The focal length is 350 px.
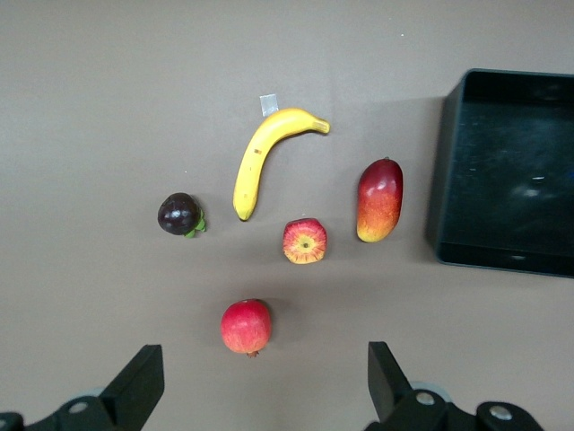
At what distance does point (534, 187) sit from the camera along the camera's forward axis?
1.702 feet

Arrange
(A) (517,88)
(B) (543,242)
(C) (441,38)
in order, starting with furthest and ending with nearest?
(B) (543,242) → (C) (441,38) → (A) (517,88)

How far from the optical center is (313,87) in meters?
0.51

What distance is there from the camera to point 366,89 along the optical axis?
50.8cm

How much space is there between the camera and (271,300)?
0.56m

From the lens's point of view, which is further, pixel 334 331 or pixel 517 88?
pixel 334 331

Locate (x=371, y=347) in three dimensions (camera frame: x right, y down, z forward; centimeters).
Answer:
(3.4, 5.3, 14.4)

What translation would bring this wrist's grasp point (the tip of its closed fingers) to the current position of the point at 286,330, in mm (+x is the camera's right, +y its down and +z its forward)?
(5, 121, 408)

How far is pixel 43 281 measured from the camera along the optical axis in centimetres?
57.4

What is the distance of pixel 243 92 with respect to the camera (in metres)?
0.52

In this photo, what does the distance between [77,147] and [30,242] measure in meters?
0.18

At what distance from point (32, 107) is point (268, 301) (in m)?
0.47

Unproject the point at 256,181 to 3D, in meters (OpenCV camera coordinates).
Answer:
(-0.048, -0.054, 0.505)

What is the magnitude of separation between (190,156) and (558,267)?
1.840 feet

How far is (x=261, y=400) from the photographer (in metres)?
0.59

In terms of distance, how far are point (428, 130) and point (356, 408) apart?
0.47 meters

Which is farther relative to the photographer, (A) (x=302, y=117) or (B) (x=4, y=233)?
(B) (x=4, y=233)

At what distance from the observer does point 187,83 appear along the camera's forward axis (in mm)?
515

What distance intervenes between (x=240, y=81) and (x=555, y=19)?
17.73 inches

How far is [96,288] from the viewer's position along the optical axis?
57.3 cm

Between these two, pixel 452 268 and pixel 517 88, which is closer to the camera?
pixel 517 88

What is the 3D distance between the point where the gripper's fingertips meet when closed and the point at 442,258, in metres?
0.38

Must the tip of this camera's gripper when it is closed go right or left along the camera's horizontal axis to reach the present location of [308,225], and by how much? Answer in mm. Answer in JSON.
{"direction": "right", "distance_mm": 37}

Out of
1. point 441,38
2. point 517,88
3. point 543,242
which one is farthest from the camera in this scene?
point 543,242

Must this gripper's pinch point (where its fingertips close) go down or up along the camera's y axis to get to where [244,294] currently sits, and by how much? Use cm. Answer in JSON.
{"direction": "down", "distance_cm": 6.0}

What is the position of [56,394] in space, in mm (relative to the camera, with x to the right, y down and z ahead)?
(-411, 309, 608)

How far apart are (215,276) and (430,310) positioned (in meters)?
0.35
